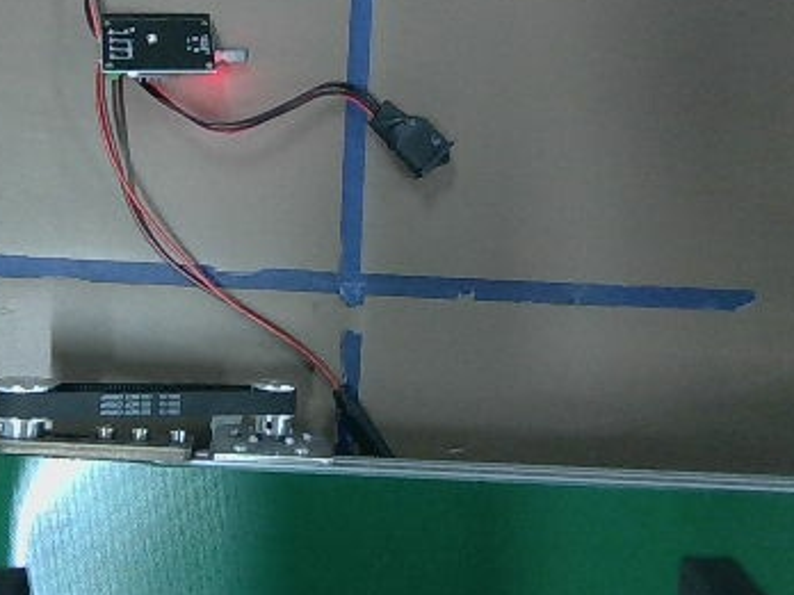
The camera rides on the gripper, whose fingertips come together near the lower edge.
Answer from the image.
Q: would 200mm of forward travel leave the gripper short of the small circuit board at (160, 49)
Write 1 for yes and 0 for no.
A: 1
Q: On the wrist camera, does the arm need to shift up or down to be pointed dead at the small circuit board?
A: To point right at the small circuit board, the image-frame shift for the gripper is up.
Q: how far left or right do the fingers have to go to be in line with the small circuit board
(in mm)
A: Centering the tool tip on the small circuit board calls for a sideways translation of 61mm to the left.
